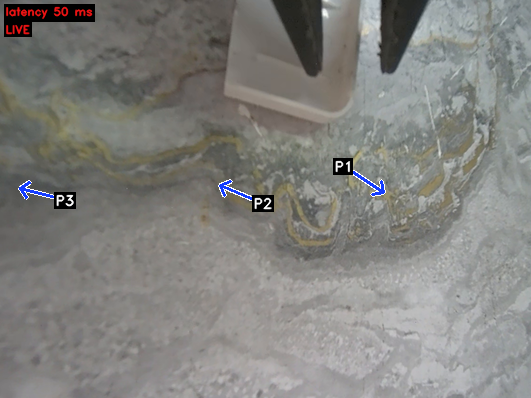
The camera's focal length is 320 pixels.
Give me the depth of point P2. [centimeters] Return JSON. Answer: {"value_cm": 10.2}
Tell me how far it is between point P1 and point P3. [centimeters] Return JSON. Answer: {"value_cm": 10.0}
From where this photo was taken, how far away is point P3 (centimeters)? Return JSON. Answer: {"value_cm": 9.5}
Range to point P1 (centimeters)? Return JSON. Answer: {"value_cm": 11.1}
